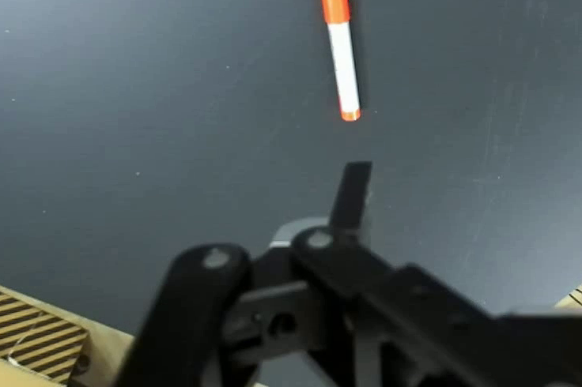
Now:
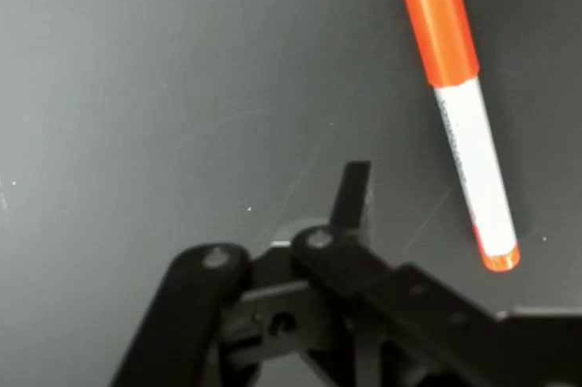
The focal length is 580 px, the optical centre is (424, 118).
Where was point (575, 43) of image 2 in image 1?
[399, 16]
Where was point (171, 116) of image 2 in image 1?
[199, 14]
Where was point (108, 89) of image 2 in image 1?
out of view
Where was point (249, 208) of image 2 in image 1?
[227, 67]
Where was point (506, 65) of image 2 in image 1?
[365, 20]
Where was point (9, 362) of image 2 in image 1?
[83, 127]
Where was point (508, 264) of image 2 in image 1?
[353, 119]
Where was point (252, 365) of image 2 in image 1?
on the gripper
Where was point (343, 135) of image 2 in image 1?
[281, 39]
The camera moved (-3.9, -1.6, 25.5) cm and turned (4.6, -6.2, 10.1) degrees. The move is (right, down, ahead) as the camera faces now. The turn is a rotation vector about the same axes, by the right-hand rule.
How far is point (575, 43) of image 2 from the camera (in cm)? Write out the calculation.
Same point in image 1: (399, 16)
Lens distortion: small
With the camera's turn undone = (399, 16) rotated by (-4.6, 6.2, -10.1) degrees = (448, 64)
Shift in x = 448 - 575 = -127 px
Pixels from centre = 448 - 424 = 24 px
Depth = (focal length · move right - pixels from centre · move ahead) / shift = (580 · (-3.9) - 24 · 25.5) / (-127) = (-2262 - 612) / (-127) = -2874 / (-127) = 22.6 cm
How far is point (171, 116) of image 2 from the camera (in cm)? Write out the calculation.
Same point in image 1: (199, 14)
Lens distortion: small
With the camera's turn undone = (199, 14) rotated by (-4.6, 6.2, -10.1) degrees = (260, 98)
Shift in x = 260 - 171 = 89 px
Pixels from centre = 260 - 424 = -164 px
Depth = (focal length · move right - pixels from centre · move ahead) / shift = (580 · (-3.9) - (-164) · 25.5) / 89 = (-2262 - (-4182)) / 89 = 1920 / 89 = 21.6 cm
